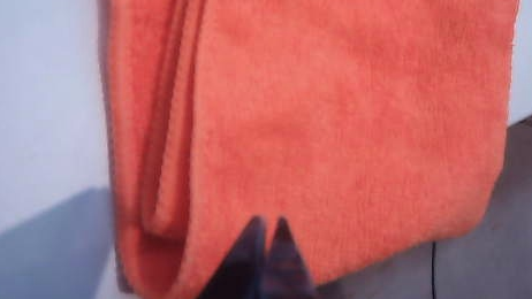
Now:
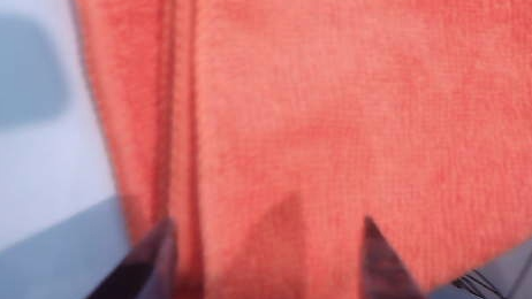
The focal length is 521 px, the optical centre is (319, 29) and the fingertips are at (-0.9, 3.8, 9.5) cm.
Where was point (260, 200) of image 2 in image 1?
[232, 172]
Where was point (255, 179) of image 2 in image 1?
[230, 155]
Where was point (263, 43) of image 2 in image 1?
[244, 55]
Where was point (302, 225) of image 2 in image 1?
[258, 201]
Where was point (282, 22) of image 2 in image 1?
[259, 43]
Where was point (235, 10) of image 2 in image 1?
[228, 27]
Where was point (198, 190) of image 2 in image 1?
[190, 155]
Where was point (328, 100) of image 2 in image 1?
[287, 108]
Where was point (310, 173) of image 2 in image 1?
[268, 160]
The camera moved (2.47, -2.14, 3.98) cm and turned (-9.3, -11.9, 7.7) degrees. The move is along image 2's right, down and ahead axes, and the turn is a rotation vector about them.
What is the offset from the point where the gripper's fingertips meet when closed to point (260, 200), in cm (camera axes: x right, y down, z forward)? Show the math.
Same point in image 1: (232, 172)
Lens distortion: small
Corrected for the turn = (232, 172) rotated by (9.3, 11.9, -7.7) degrees = (355, 86)
Disparity in y = 86 - 200 = -114 px
Pixels from centre = 86 - 29 = 57 px
Depth = (focal length · move down - pixels from centre · move ahead) / disparity = (521 · (-2.14) - 57 · 3.98) / (-114) = (-1114.94 - 226.86) / (-114) = -1341.8 / (-114) = 11.8 cm
Right of the camera = (x - centre x) · depth / focal length = (260 - 319) · 11.8 / 521 = -1.3 cm
Down from the camera = (y - centre y) · depth / focal length = (200 - 29) · 11.8 / 521 = 3.9 cm
From the fingertips = (right, down, depth) - fingertips = (-1.3, 3.9, 11.8) - (-0.9, 3.8, 9.5) = (-0.4, 0.1, 2.3) cm
Would closing now pinch that exact spot? no
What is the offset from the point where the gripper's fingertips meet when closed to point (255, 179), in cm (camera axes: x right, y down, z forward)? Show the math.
Same point in image 1: (230, 155)
Lens distortion: small
Corrected for the turn = (230, 155) rotated by (9.3, 11.9, -7.7) degrees = (351, 70)
Disparity in y = 70 - 179 = -109 px
Pixels from centre = 70 - 29 = 41 px
Depth = (focal length · move down - pixels from centre · move ahead) / disparity = (521 · (-2.14) - 41 · 3.98) / (-109) = (-1114.94 - 163.18) / (-109) = -1278.12 / (-109) = 11.7 cm
Right of the camera = (x - centre x) · depth / focal length = (255 - 319) · 11.7 / 521 = -1.4 cm
Down from the camera = (y - centre y) · depth / focal length = (179 - 29) · 11.7 / 521 = 3.4 cm
From the fingertips = (right, down, depth) - fingertips = (-1.4, 3.4, 11.7) - (-0.9, 3.8, 9.5) = (-0.5, -0.4, 2.2) cm
Would closing now pinch that exact spot? no
